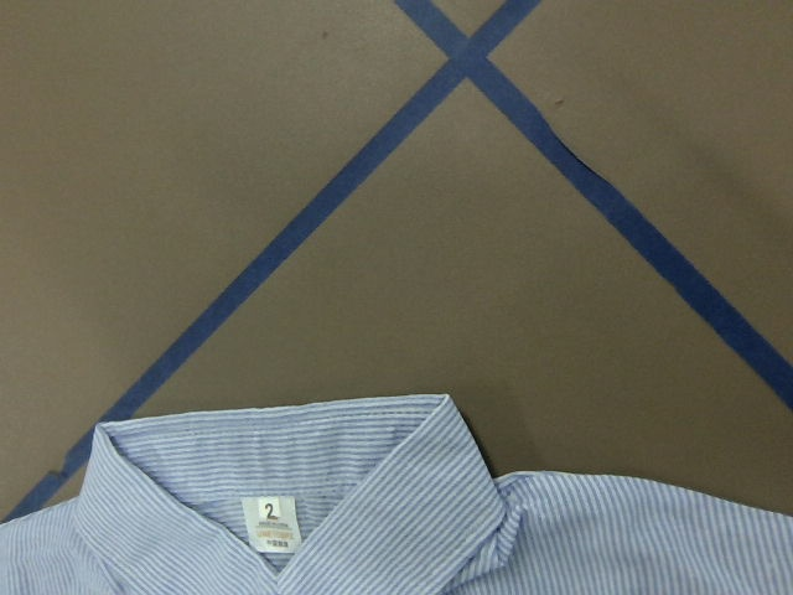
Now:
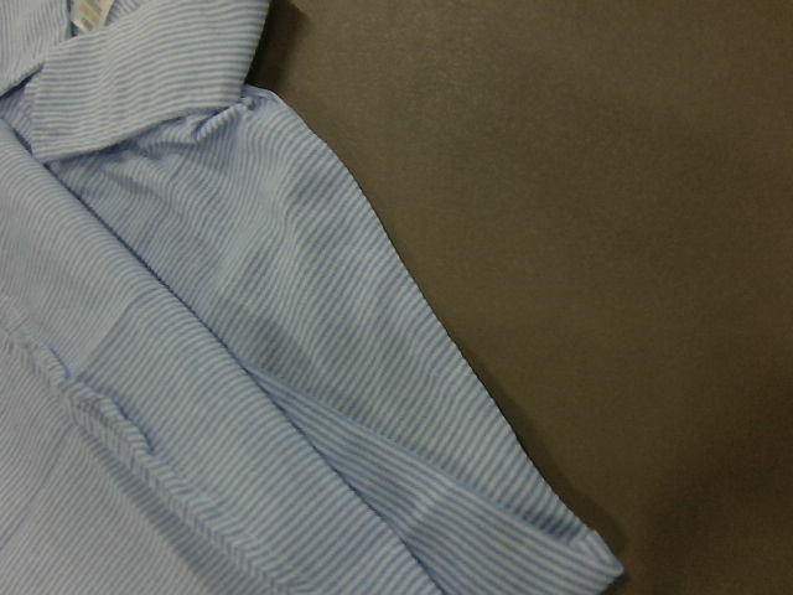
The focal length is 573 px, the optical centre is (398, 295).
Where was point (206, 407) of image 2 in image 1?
out of view
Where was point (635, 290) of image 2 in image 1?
out of view
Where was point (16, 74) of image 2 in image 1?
out of view
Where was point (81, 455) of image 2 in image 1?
out of view
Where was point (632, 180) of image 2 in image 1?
out of view
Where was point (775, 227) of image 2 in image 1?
out of view
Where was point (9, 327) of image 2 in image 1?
out of view
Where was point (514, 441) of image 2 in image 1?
out of view
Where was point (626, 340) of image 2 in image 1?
out of view
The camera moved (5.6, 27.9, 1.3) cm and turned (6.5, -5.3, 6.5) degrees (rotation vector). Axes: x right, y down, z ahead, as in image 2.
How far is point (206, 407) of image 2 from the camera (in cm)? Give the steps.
In image 1: out of view, so can't triangulate
Depth ≈ 17.9 cm
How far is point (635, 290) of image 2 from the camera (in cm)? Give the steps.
In image 1: out of view, so can't triangulate
Depth ≈ 15.0 cm
